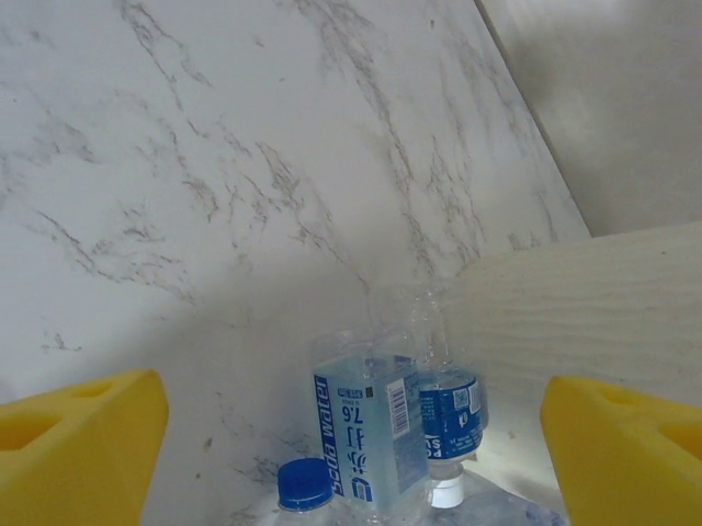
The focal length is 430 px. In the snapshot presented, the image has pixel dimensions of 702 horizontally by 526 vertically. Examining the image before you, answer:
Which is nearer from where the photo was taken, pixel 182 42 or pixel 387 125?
pixel 182 42

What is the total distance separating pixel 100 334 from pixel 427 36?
36.6 cm

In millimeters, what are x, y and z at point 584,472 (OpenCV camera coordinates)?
(44, 40, 80)

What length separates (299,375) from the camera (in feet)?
0.908

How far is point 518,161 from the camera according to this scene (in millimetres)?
500

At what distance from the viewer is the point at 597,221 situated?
2.145 ft

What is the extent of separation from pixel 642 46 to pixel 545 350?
37.9cm

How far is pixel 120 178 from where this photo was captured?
21.4cm

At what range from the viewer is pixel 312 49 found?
30.3 centimetres

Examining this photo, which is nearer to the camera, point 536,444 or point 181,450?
point 181,450

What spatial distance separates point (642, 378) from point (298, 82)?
280 mm

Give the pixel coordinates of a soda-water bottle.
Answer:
(368, 429)

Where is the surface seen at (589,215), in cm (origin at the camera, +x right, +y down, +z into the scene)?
(36.0, -6.9, 64.0)

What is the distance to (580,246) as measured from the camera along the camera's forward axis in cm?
33.4

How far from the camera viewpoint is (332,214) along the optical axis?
0.999 feet

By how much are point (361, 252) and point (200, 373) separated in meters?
0.143

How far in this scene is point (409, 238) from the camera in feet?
1.178

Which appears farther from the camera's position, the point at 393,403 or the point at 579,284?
the point at 579,284
